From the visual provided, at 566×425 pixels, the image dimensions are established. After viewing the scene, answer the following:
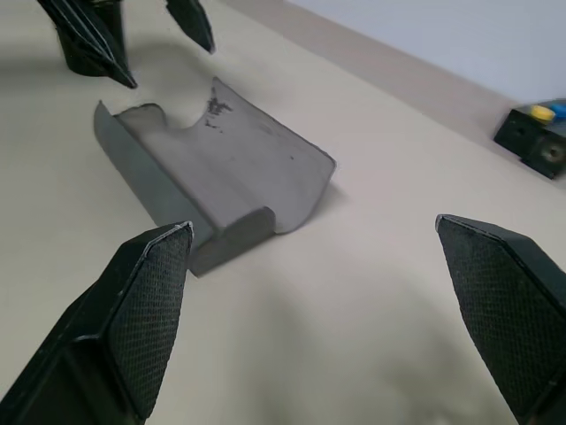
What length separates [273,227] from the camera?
21.9 centimetres

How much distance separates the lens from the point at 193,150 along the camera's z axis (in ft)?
0.92

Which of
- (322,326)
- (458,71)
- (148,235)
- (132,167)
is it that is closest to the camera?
(148,235)

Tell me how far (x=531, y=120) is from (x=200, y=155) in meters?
0.34

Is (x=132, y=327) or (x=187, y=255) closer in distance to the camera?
(x=132, y=327)

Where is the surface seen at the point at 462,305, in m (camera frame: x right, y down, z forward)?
(0.046, 0.024, 0.088)

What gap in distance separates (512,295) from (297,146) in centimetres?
20.0

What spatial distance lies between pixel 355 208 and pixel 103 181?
180 mm

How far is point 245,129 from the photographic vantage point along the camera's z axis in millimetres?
285

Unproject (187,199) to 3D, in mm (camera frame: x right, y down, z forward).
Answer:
(-51, -6, 192)

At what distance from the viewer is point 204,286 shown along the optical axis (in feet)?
0.62

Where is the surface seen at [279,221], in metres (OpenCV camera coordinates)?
(-0.001, 0.007, 0.236)

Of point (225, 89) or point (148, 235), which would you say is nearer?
point (148, 235)

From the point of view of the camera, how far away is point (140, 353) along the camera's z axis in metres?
0.07

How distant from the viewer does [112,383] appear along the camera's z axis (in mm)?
59

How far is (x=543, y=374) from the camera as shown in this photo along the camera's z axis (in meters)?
0.06

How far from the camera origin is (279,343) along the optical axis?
0.17 metres

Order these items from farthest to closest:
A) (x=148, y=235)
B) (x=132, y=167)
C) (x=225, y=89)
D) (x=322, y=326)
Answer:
(x=225, y=89), (x=132, y=167), (x=322, y=326), (x=148, y=235)

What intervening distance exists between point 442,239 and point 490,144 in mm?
355

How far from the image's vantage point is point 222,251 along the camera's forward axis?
19.5 centimetres

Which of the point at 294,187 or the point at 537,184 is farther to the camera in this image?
the point at 537,184

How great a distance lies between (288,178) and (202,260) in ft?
0.35

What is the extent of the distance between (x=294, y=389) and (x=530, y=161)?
0.35 meters
